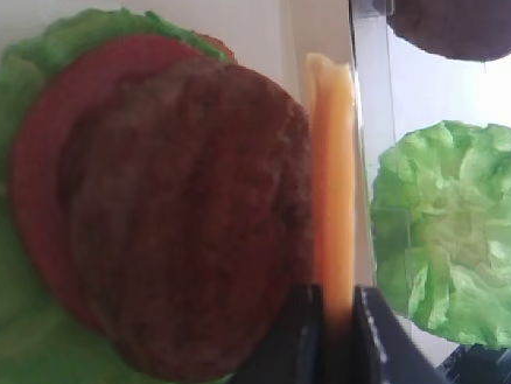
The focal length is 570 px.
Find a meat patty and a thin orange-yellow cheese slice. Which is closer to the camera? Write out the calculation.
Meat patty: at (186, 177), depth ≈ 14.7 cm
Thin orange-yellow cheese slice: at (336, 253), depth ≈ 10.4 cm
Depths: 10.4 < 14.7
Closer to the camera: thin orange-yellow cheese slice
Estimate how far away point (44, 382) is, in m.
0.143
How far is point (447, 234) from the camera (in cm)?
28.7
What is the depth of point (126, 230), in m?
0.134
